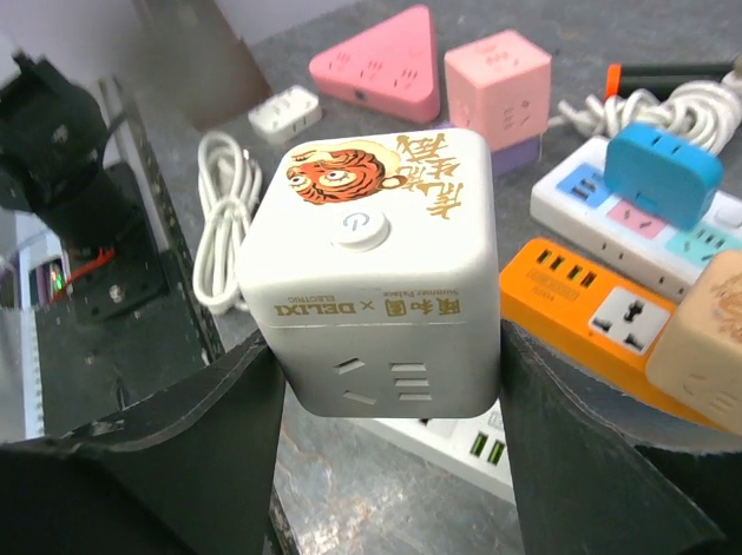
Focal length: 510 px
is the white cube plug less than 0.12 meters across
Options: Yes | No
Yes
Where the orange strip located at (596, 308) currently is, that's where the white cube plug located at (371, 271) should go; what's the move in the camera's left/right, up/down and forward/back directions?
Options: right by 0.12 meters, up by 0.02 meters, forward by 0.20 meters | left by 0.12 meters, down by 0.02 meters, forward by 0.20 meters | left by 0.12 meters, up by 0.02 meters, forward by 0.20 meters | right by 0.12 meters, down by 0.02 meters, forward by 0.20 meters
right by 0.12 meters, down by 0.02 meters, forward by 0.20 meters
